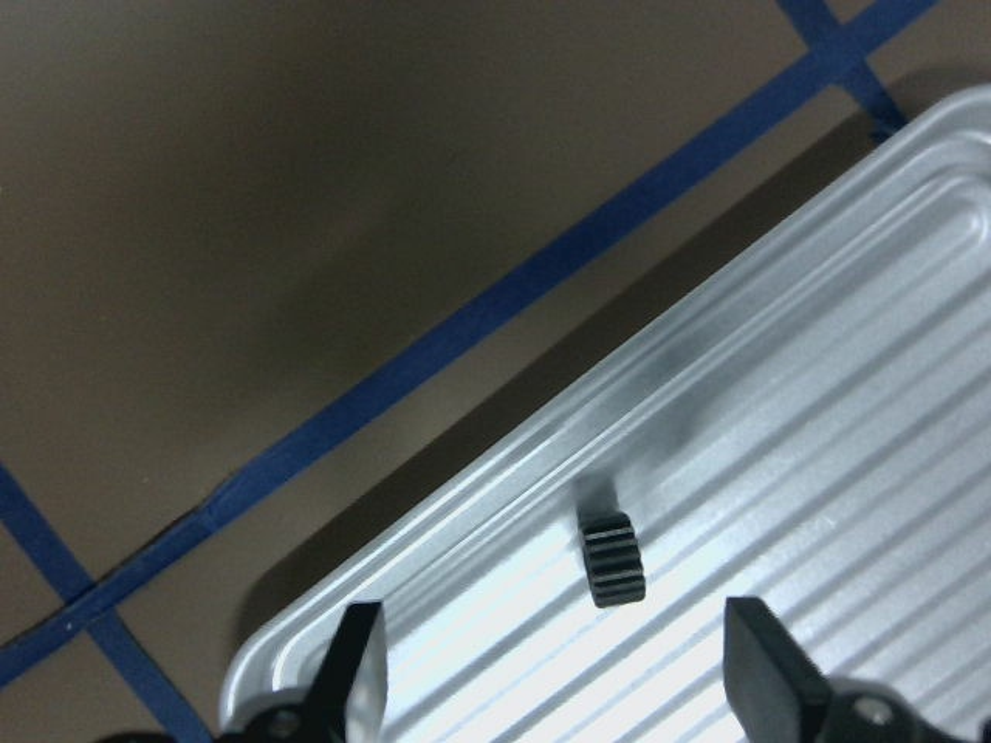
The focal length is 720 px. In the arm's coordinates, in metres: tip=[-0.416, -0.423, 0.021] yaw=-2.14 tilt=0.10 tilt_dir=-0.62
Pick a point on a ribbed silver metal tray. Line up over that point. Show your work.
Ribbed silver metal tray: pixel (790, 432)
Spot straight below the gripper: (543, 588)
Gap right in the image ≈ 0.065 m
Gap up in the image ≈ 0.040 m
Image right, in the arm's axes = (cos(yaw), sin(yaw)) = (cos(-2.14), sin(-2.14)) = (-0.539, -0.842)
Image up, in the arm's axes = (-sin(yaw), cos(yaw)) = (0.842, -0.539)
Move = gap right × image right + gap up × image up = 0.065 × (-0.539, -0.842) + 0.040 × (0.842, -0.539) = (-0.001, -0.076) m
Goal = tip + move = (-0.416, -0.423) + (-0.001, -0.076) = (-0.417, -0.499) m
Distance to move = √((-0.001)² + (-0.076)²) = 0.076 m
Lined up to begin with (within 0.02 m)? 0.076 ≥ 0.02, so no
